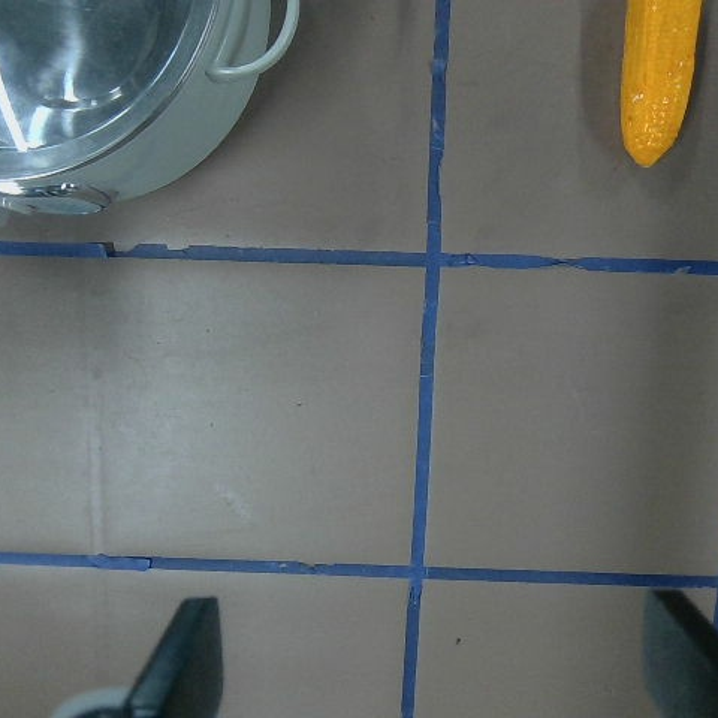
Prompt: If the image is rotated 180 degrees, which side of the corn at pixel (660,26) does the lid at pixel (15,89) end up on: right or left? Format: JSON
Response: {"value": "right"}

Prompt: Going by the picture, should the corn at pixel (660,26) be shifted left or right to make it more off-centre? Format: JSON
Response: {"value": "right"}

